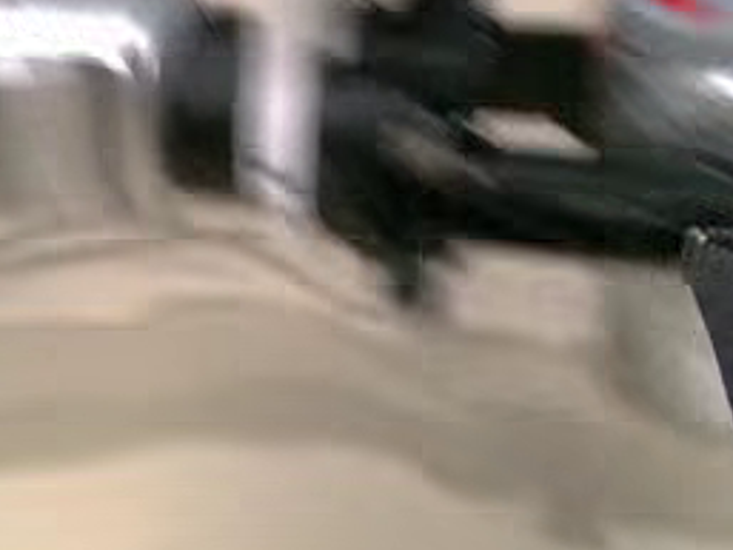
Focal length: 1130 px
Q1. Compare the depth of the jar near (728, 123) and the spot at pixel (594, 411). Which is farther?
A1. the spot at pixel (594, 411)

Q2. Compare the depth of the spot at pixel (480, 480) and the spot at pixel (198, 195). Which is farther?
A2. the spot at pixel (480, 480)

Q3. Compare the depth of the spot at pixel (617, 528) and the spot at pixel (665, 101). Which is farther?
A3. the spot at pixel (617, 528)

